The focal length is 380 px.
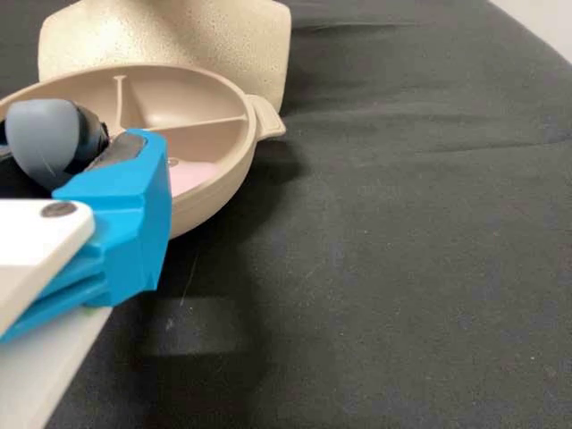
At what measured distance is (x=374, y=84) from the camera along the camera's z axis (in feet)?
1.184

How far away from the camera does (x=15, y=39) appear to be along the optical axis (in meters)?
0.430

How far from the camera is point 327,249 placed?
0.225 meters

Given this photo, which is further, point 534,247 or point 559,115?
point 559,115

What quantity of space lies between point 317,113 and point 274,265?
16.2 centimetres

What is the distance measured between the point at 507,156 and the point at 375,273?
0.494ft

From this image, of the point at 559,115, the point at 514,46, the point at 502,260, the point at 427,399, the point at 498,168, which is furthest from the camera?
the point at 514,46

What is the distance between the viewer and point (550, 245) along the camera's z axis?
0.742ft

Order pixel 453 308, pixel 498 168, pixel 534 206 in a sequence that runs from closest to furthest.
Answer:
pixel 453 308 → pixel 534 206 → pixel 498 168

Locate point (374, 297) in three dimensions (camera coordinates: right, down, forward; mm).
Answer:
(44, 47, 203)

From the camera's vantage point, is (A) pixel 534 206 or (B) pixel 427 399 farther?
(A) pixel 534 206

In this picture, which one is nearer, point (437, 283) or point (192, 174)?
point (437, 283)

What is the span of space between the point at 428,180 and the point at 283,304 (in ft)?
0.452

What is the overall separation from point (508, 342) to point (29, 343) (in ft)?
0.640

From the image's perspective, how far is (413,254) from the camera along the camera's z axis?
22.2 cm

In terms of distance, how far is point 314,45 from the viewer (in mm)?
424

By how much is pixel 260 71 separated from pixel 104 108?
0.122m

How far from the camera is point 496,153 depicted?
286mm

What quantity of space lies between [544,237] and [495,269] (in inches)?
1.71

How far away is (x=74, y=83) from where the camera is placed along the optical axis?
0.277 meters

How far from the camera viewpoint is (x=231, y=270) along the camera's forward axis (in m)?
0.215

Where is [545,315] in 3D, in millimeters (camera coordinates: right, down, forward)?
(127, 53, 195)

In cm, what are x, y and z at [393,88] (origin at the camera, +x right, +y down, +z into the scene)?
(9.4, -11.1, 35.5)
